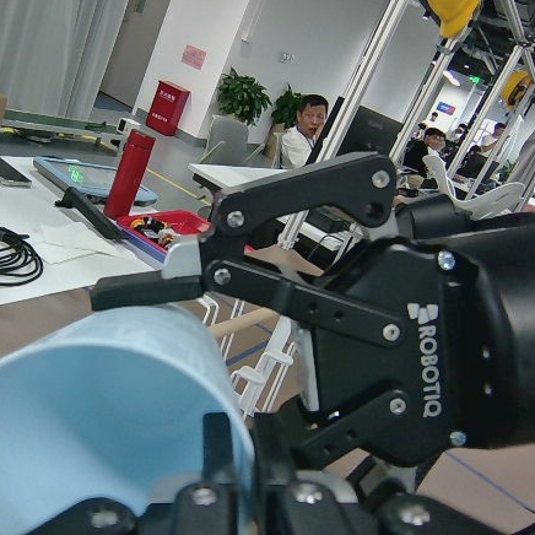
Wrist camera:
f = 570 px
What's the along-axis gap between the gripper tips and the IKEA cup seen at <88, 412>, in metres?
That'd be 0.047 metres.
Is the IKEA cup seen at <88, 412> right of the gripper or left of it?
Left, as far as I can tell.
